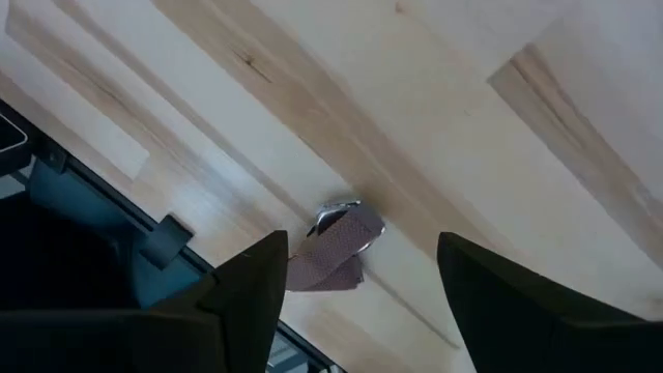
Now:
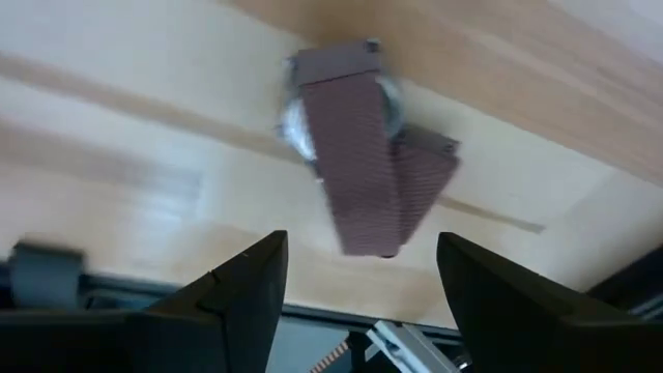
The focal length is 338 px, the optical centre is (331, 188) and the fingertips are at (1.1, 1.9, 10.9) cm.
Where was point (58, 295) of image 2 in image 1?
[165, 251]
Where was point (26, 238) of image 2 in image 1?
[174, 214]
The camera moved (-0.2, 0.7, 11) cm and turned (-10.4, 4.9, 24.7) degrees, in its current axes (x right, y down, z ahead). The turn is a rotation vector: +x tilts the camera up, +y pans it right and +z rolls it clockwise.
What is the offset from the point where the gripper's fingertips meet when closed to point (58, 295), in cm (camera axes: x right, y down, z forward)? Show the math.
In image 1: (165, 251)
Lens distortion: small
Corrected for the turn = (165, 251) rotated by (10.4, -4.9, -24.7) degrees = (165, 262)
Disparity in x = 165 − 58 = 107 px
Pixels from centre = 165 − 331 = -166 px
Depth = (focal length × move right − pixels from centre × move ahead) ÷ disparity = (338 × (-0.2) − (-166) × 11) ÷ 107 = (-67.6 − (-1826)) ÷ 107 = 1758.4 ÷ 107 = 16.4 cm
Right of the camera ≈ -13.4 cm
Down from the camera ≈ 5.3 cm
Offset = (right, down, depth) − fingertips = (-13.4, 5.3, 16.4) − (1.1, 1.9, 10.9) = (-14.5, 3.4, 5.5) cm
Between the fingers? no
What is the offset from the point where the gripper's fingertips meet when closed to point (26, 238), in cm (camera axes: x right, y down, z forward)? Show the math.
In image 1: (174, 214)
Lens distortion: small
Corrected for the turn = (174, 214) rotated by (10.4, -4.9, -24.7) degrees = (154, 226)
Disparity in x = 154 − 26 = 128 px
Pixels from centre = 154 − 331 = -177 px
Depth = (focal length × move right − pixels from centre × move ahead) ÷ disparity = (338 × (-0.2) − (-177) × 11) ÷ 128 = (-67.6 − (-1947)) ÷ 128 = 1879.4 ÷ 128 = 14.7 cm
Right of the camera = (x − centre x) × depth ÷ focal length = (26 − 331) × 14.7 ÷ 338 = -13.3 cm
Down from the camera = (y − centre y) × depth ÷ focal length = (238 − 188) × 14.7 ÷ 338 = 2.2 cm
Offset = (right, down, depth) − fingertips = (-13.3, 2.2, 14.7) − (1.1, 1.9, 10.9) = (-14.4, 0.3, 3.8) cm
Between the fingers? no
